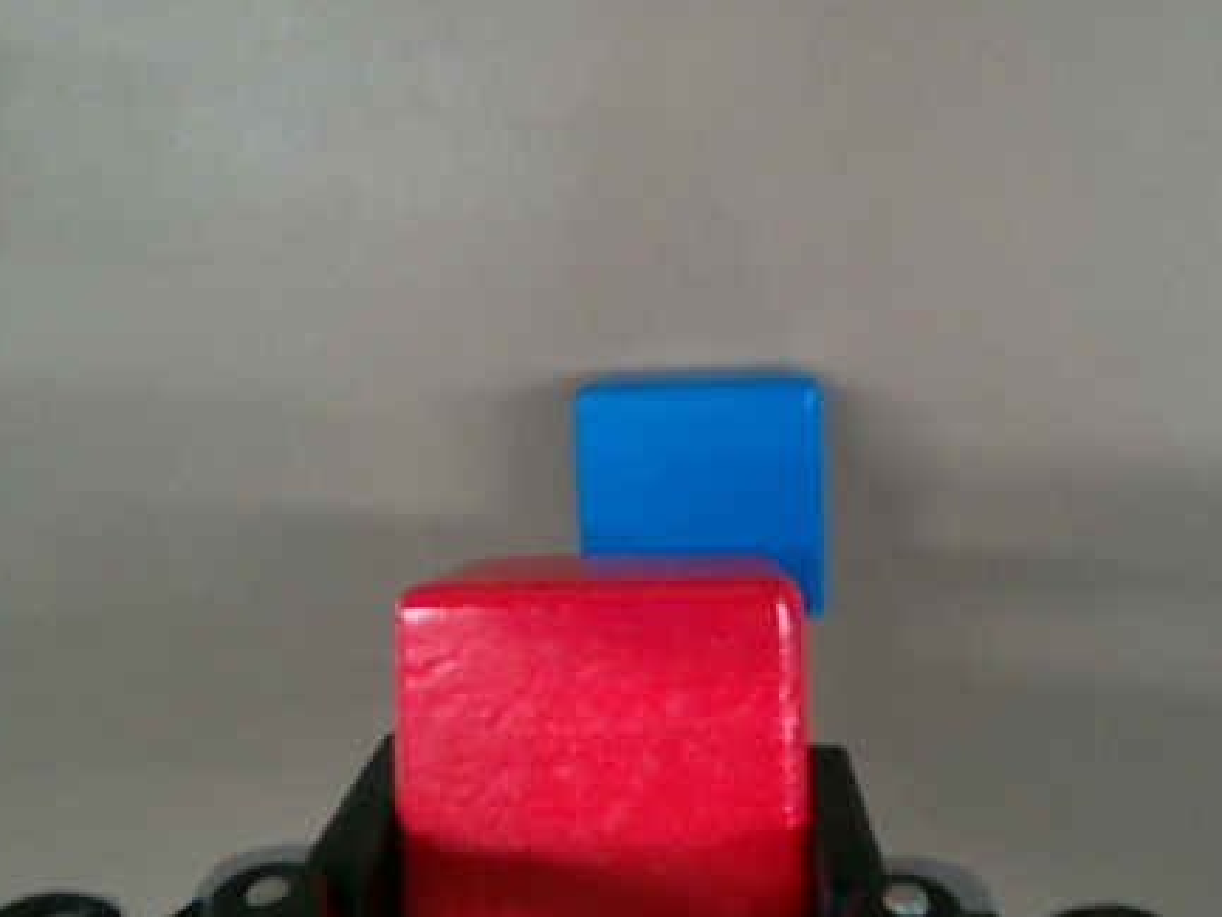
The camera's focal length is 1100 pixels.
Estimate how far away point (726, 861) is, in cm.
13.2
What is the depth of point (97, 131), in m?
0.266
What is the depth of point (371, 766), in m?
0.146
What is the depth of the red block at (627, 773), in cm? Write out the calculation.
Actual size ≈ 5.0 cm
Edges: (396, 773), (805, 773)
Apparent size = 805 − 396 = 409 px
Depth = focal length × actual size / apparent size = 1100 × 5.0 / 409 = 13.4 cm
